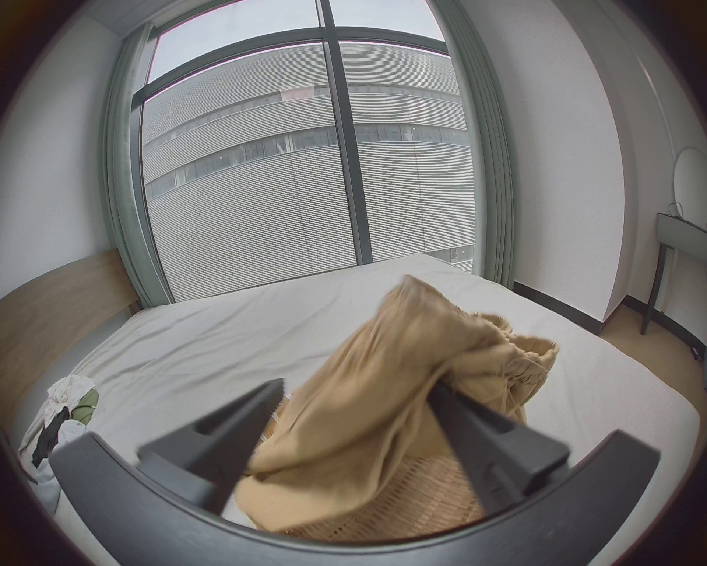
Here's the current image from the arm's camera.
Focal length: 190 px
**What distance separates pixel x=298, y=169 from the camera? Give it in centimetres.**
~98.5 cm

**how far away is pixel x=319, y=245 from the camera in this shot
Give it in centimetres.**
~113.2 cm

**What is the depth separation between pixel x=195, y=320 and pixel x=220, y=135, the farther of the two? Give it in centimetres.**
~14.0 cm

